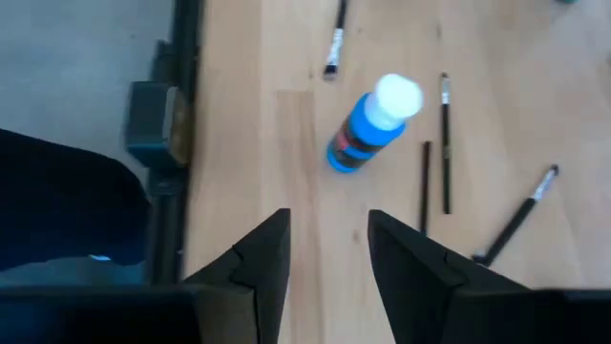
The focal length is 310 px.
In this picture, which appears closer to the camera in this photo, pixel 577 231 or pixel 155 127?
pixel 155 127

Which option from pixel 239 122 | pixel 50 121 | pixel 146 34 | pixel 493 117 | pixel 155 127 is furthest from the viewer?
pixel 146 34

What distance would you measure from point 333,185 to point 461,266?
0.188 metres

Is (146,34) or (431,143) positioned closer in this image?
(431,143)

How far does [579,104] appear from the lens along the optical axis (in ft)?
1.079

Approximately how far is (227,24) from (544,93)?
331mm

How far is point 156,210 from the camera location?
223 millimetres

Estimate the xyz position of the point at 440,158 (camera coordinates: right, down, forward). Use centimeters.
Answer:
(12.3, -1.1, 27.9)

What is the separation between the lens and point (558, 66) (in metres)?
0.340

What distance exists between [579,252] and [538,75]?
185 millimetres

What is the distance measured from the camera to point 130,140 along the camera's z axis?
0.180 meters

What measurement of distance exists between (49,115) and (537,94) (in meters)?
1.331

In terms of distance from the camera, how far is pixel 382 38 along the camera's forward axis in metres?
0.308

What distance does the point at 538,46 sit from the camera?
344mm

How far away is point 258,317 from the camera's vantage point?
0.061 meters

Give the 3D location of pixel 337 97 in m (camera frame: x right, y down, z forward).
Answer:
(0.030, -0.065, 0.279)

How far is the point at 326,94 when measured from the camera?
278 millimetres

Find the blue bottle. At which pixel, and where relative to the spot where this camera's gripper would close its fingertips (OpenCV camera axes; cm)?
(373, 122), offset (3.0, -4.6, 7.5)
